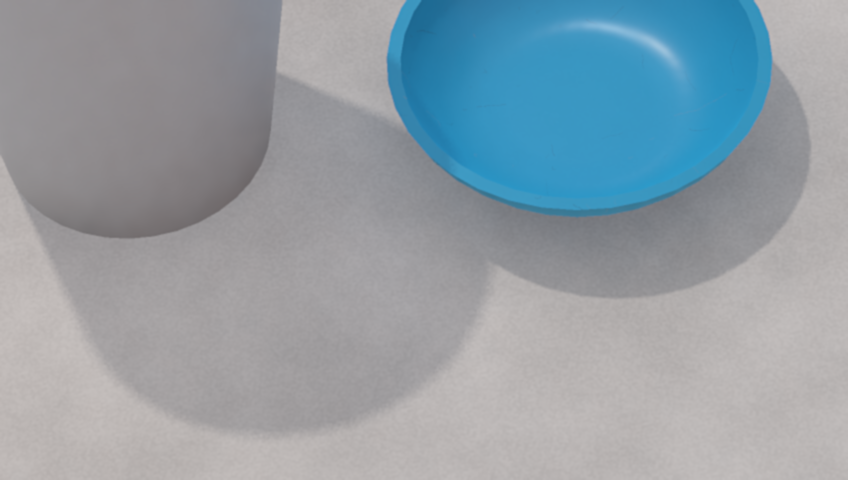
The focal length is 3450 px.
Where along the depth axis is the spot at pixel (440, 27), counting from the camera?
75.2 centimeters
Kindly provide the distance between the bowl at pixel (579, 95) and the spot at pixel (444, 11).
3.5 centimeters
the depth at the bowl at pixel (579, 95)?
75.0 centimeters
